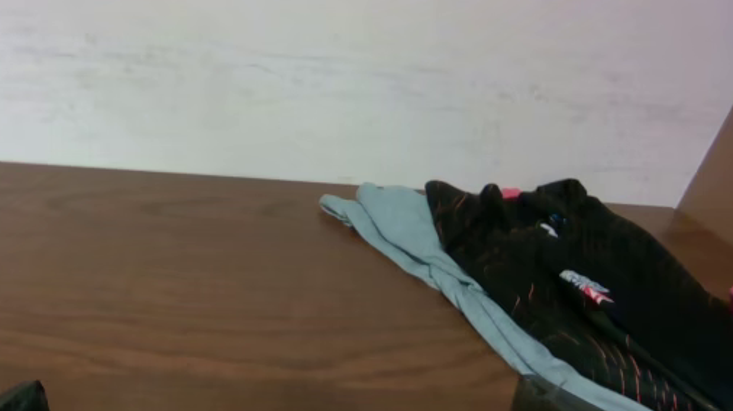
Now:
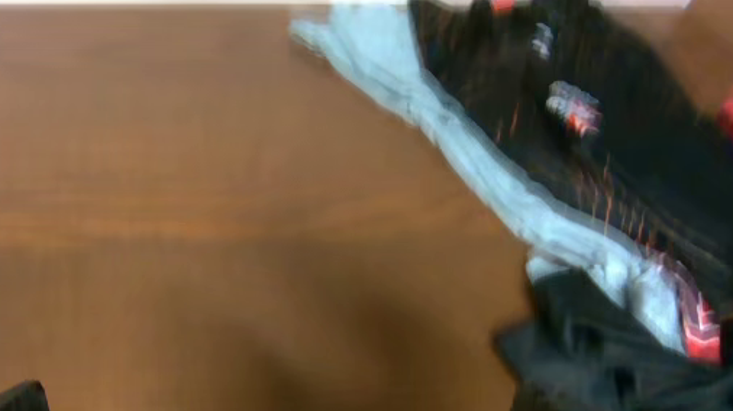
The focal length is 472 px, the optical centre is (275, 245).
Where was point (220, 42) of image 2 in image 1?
[259, 208]
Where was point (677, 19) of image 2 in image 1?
[670, 216]
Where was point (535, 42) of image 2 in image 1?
[543, 226]
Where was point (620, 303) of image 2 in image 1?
out of view
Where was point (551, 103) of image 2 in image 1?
[565, 276]
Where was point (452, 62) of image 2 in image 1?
[469, 237]
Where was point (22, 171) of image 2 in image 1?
[69, 301]
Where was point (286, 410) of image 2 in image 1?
out of view
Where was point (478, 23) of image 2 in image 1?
[490, 206]
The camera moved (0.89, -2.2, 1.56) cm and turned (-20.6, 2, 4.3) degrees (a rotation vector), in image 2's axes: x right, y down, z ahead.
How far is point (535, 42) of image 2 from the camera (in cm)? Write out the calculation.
Match in image 1: (543, 226)
Lens distortion: small
With the camera's turn undone = (543, 226) rotated by (20.6, -2, -4.3) degrees = (536, 26)
Shift in y = 26 - 42 = -16 px
Pixels from centre = 26 - 245 = -219 px
Depth = (focal length * move down - pixels from centre * move ahead) / shift = (472 * (-2.2) - (-219) * 1.56) / (-16) = (-1038.4 - (-341.64)) / (-16) = -696.76 / (-16) = 43.5 cm
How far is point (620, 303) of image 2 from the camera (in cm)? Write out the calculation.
Match in image 1: out of view, so can't triangulate
Depth by eye ≈ 26.3 cm
